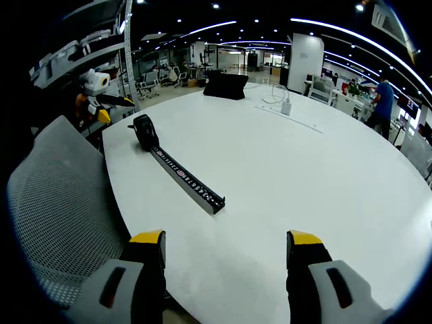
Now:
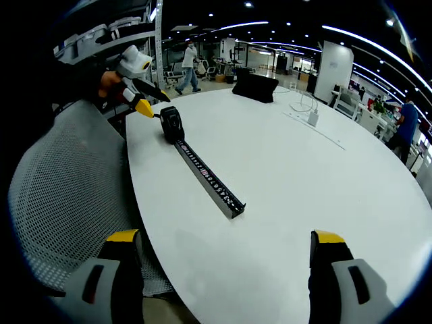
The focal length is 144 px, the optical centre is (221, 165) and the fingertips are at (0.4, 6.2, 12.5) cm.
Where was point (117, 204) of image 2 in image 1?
[103, 216]
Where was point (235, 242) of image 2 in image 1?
[220, 237]
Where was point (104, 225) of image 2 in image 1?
[92, 237]
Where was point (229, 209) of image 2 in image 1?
[210, 205]
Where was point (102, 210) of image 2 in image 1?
[88, 223]
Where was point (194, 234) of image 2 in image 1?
[179, 234]
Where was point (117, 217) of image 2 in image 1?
[104, 229]
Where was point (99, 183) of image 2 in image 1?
[83, 198]
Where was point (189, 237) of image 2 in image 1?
[174, 238]
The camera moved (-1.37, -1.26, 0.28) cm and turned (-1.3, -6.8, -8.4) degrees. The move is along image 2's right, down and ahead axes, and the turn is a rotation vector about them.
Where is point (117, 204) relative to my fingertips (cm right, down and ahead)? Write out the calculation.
Match in image 1: (103, 216)
Lens distortion: too large to triangulate
Depth ≈ 20.5 cm
Right of the camera ≈ -18.9 cm
Down from the camera ≈ 7.0 cm
From the fingertips = (right, down, depth) - fingertips = (-18.9, 7.0, 20.5) - (0.4, 6.2, 12.5) = (-19.3, 0.8, 8.0) cm
If I closed now, would that point be between the fingertips? no
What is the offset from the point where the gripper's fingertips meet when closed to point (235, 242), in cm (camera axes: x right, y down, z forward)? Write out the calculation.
Match in image 1: (220, 237)
Lens distortion: too large to triangulate
Depth ≈ 18.4 cm
Right of the camera ≈ 2.0 cm
Down from the camera ≈ 11.0 cm
From the fingertips = (right, down, depth) - fingertips = (2.0, 11.0, 18.4) - (0.4, 6.2, 12.5) = (1.6, 4.8, 5.9) cm
If I closed now, would that point be between the fingertips? no
